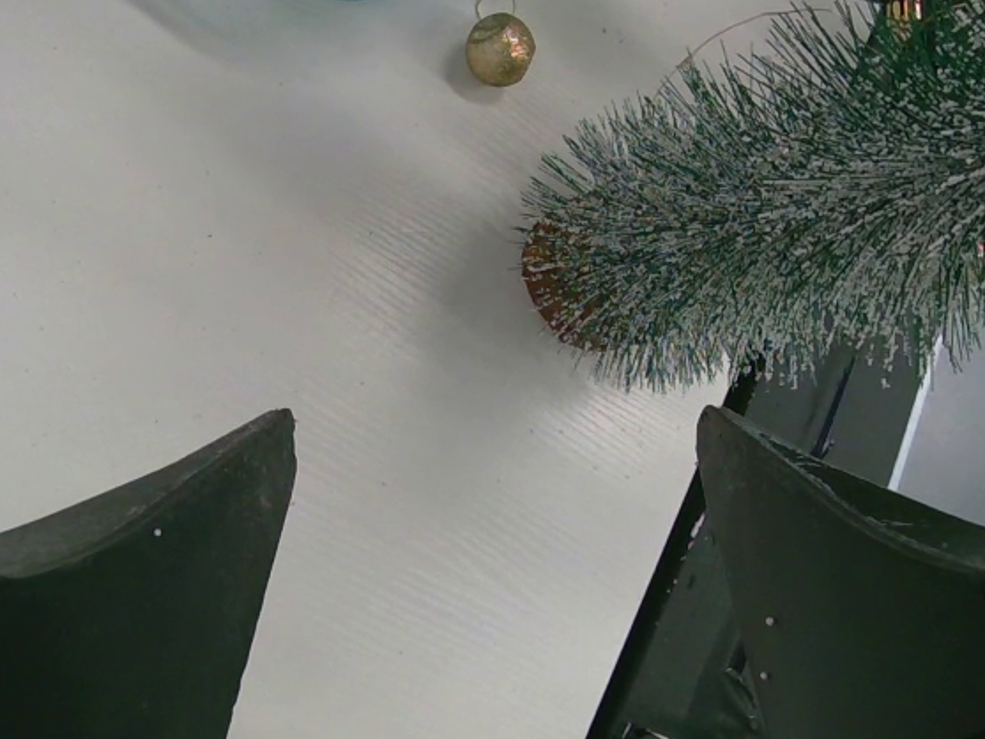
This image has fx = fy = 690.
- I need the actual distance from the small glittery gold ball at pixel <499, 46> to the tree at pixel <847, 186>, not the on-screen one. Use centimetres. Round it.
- Approximately 22 centimeters
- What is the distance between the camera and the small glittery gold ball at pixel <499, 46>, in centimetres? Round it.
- Approximately 36 centimeters
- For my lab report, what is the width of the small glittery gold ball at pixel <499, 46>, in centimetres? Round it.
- Approximately 4 centimeters
